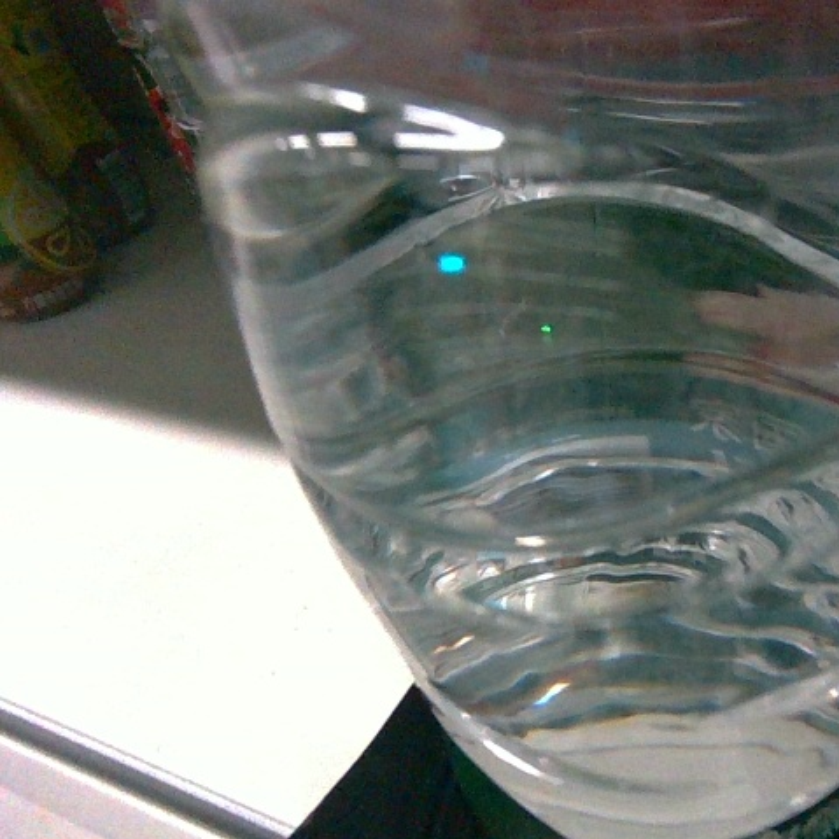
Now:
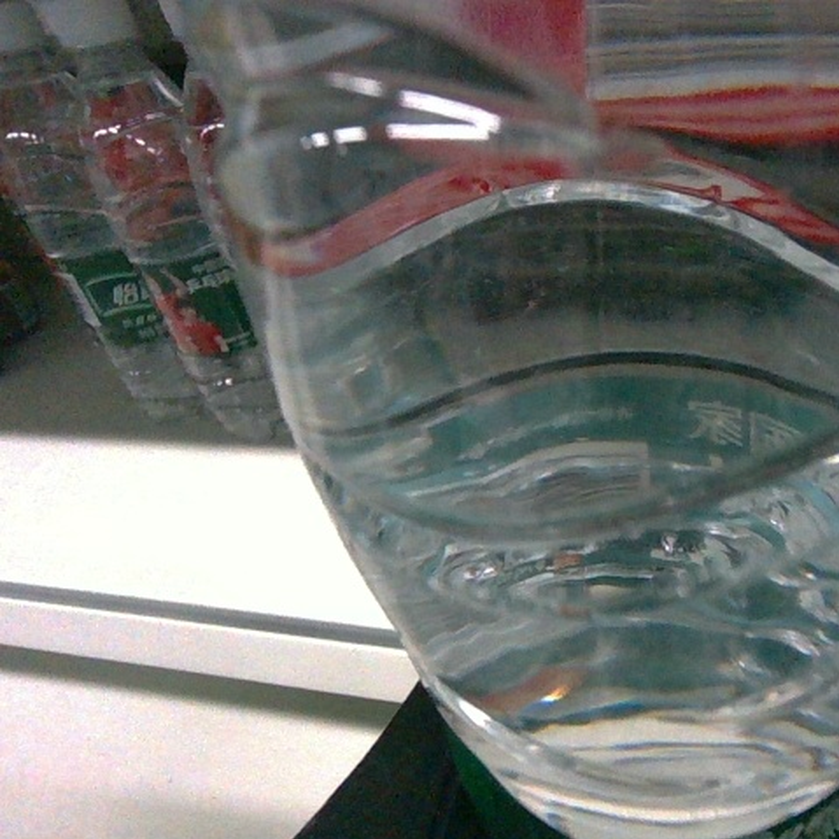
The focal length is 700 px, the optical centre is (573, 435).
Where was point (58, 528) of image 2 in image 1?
[183, 618]
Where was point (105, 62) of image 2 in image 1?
out of view
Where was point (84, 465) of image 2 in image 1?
[219, 486]
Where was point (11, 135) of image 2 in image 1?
out of view
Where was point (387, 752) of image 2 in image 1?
on the gripper
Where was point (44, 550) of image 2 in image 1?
[162, 668]
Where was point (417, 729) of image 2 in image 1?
on the gripper
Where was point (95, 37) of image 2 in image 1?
out of view
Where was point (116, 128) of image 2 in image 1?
out of view
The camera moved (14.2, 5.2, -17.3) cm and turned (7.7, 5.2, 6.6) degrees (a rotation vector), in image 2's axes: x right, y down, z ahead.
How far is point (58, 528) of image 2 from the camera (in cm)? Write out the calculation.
Same point in image 1: (183, 618)
Lens distortion: small
Without the rotation = (183, 618) rotated by (-7.7, -5.2, -6.6) degrees = (104, 790)
Disparity in y = 790 - 528 = 262 px
Pixels from centre = 790 - 435 = 355 px
Depth = (focal length * move down - pixels from centre * move ahead) / disparity = (700 * 5.2 - 355 * (-17.3)) / 262 = (3640 - (-6141.5)) / 262 = 9781.5 / 262 = 37.3 cm
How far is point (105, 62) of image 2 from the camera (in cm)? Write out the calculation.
Same point in image 1: out of view, so can't triangulate
Estimated depth: about 30.3 cm
